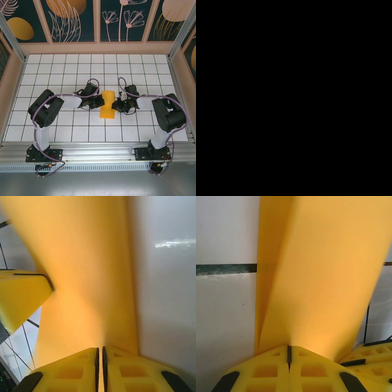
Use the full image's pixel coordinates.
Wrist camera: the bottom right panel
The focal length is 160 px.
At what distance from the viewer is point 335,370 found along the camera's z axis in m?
0.07

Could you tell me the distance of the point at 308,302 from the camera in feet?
0.32

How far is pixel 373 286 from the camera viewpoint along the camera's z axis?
0.533 feet

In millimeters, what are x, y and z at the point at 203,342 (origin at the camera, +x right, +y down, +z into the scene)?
(-37, 19, 64)

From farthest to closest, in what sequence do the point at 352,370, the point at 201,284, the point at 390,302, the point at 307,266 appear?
the point at 390,302
the point at 352,370
the point at 307,266
the point at 201,284

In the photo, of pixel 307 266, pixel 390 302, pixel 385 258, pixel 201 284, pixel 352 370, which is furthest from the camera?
pixel 390 302

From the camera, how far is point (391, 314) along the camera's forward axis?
21.6 cm

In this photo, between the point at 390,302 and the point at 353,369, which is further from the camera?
the point at 390,302

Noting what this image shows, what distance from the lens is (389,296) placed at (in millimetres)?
197

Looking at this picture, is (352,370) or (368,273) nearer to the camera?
(352,370)

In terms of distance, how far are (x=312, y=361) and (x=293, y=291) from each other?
0.04 meters

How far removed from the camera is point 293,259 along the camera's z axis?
85 millimetres

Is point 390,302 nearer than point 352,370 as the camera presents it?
No

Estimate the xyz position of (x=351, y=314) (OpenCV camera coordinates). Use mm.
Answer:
(49, 18, 139)

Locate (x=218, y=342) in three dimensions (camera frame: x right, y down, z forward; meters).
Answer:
(-0.032, 0.021, 0.068)

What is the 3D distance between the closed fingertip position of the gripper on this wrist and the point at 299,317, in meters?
0.02

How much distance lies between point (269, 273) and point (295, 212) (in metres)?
0.03

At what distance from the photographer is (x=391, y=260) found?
183mm

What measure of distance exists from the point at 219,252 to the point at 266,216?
0.03 m

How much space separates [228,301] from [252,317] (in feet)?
0.05

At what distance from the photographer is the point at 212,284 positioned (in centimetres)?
6.2

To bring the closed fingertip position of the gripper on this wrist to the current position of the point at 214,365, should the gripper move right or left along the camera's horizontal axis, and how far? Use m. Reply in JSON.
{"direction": "left", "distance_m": 0.032}

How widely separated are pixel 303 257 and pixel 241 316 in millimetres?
46

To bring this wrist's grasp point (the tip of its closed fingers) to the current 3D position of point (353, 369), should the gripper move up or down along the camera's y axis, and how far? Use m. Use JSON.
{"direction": "down", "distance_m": 0.022}

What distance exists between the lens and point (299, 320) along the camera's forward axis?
9.6 centimetres

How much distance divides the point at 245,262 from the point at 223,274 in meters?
0.01

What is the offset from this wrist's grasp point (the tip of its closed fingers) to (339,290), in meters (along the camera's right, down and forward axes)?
(0.035, -0.037, 0.025)
